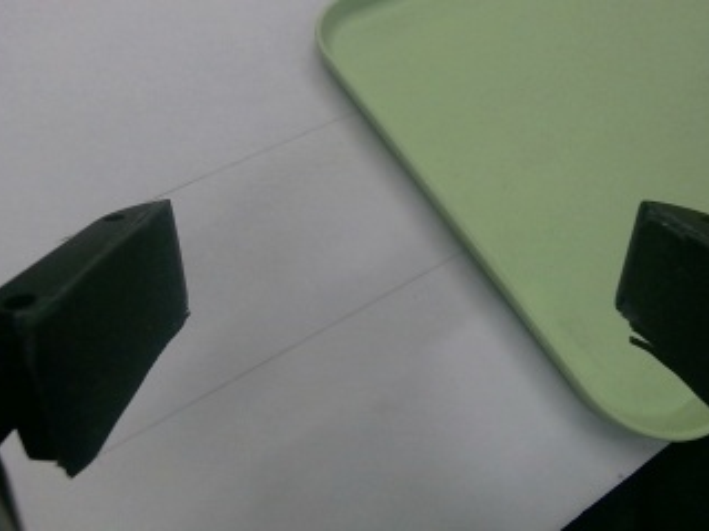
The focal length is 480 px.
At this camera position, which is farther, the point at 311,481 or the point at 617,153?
the point at 617,153

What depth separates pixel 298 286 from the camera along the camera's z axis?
0.20 m

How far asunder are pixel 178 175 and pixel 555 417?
191 millimetres

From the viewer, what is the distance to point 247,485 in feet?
0.56

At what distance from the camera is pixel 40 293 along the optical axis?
64 millimetres

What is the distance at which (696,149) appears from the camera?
0.23 metres

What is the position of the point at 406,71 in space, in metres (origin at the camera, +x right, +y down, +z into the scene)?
(0.027, -0.101, 0.249)

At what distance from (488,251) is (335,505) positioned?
0.392 ft

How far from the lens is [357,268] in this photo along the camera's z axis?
206mm

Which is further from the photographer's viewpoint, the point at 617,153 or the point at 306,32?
the point at 306,32

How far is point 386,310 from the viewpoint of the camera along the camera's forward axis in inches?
7.83

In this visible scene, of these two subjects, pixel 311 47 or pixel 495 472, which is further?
pixel 311 47

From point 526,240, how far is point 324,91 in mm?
125

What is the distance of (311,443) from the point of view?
17.7 centimetres

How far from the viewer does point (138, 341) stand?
0.08 m

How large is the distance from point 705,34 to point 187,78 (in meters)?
0.29

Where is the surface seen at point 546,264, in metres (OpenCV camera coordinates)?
(0.084, 0.000, 0.208)

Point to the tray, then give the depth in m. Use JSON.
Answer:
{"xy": [563, 167], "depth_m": 0.229}
